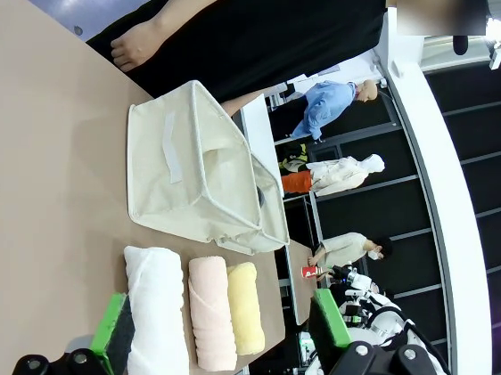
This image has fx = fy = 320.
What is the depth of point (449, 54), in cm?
332.4
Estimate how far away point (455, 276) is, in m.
2.99
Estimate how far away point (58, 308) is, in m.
0.32
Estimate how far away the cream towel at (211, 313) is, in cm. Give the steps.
Real span ≈ 6.9 cm
Opposite edges: (192, 316), (229, 312)
Apparent span = sqrt((229 - 192)^2 + (316 - 312)^2) = 37 px
Distance = focal length * real span / apparent span = 320 * 6.9 / 37 = 59.7 cm
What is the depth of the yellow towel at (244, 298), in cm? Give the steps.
Real span ≈ 20.6 cm
Opposite edges: (240, 264), (251, 354)
Apparent span = sqrt((251 - 240)^2 + (354 - 264)^2) = 91 px
Distance = focal length * real span / apparent span = 320 * 20.6 / 91 = 72.4 cm
